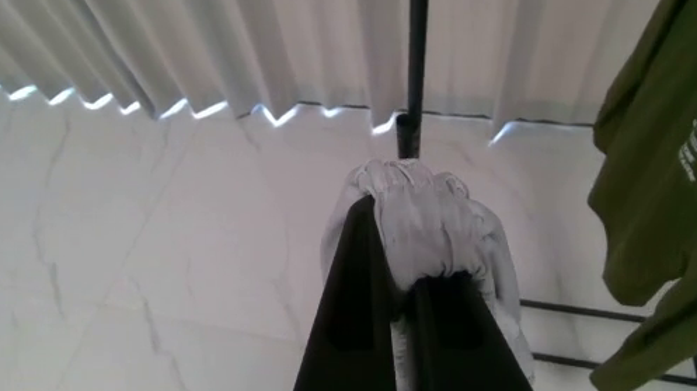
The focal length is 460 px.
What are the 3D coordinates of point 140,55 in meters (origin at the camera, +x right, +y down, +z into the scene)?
(-0.724, -0.488, 1.607)

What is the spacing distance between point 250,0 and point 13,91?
51.38 inches

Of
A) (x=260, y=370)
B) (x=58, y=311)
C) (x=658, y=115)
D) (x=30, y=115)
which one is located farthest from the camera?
(x=30, y=115)

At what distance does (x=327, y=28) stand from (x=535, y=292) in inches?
39.26

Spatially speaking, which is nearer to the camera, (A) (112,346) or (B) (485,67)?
(A) (112,346)

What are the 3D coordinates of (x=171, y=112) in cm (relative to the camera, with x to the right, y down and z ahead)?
(-69.3, -32.3, 180.0)

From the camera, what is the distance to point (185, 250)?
56.76 inches

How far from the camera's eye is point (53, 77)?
1855mm

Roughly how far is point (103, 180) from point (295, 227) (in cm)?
76.1

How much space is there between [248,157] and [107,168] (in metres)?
0.535

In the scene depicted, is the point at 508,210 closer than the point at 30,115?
Yes

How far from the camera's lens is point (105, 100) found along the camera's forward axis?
1.869 m

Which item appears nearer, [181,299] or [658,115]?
[658,115]

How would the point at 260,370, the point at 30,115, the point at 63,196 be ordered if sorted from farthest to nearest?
the point at 30,115 → the point at 63,196 → the point at 260,370

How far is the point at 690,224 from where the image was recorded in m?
0.597

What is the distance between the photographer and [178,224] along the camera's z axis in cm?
150.2

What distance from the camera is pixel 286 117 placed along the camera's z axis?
67.84 inches

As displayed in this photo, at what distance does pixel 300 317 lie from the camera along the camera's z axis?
4.188 ft

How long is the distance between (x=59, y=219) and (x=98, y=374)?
2.028 feet

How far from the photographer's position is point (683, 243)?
2.020 feet

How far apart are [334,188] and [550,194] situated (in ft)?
2.236

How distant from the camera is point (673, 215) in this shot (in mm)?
625

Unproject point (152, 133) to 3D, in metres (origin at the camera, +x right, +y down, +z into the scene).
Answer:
(-0.751, -0.235, 1.751)
